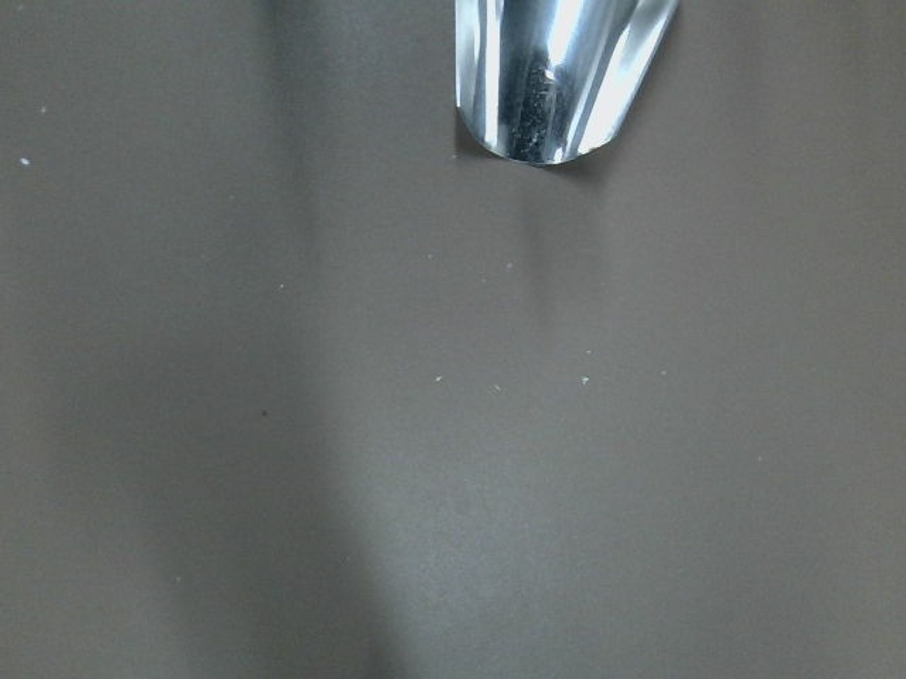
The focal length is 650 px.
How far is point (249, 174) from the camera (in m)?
0.285
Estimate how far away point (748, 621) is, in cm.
32.0
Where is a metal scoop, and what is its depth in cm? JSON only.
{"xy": [564, 79], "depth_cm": 27.2}
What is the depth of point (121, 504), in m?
0.296
